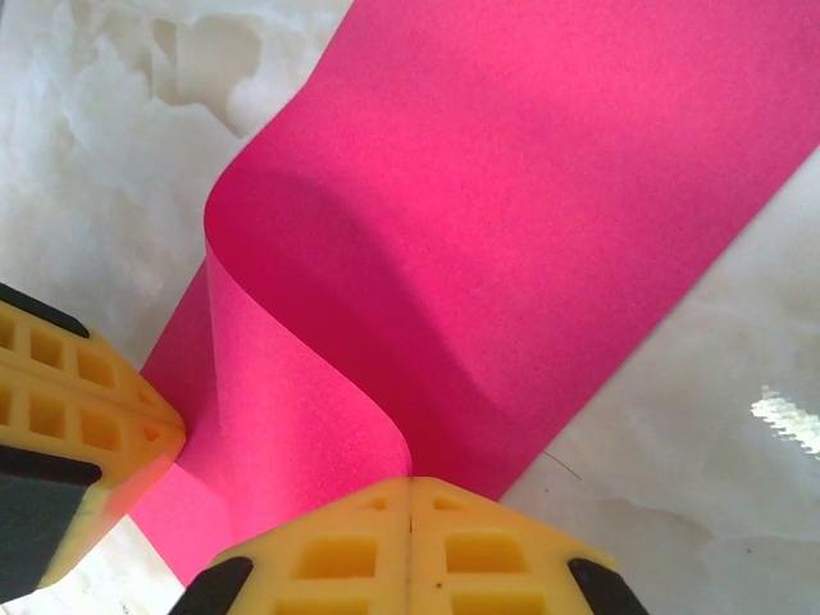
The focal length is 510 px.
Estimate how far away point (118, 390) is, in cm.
12.0
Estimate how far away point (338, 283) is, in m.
0.115
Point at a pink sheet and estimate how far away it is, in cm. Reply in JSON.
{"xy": [496, 185], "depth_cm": 10.1}
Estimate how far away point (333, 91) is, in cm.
11.5
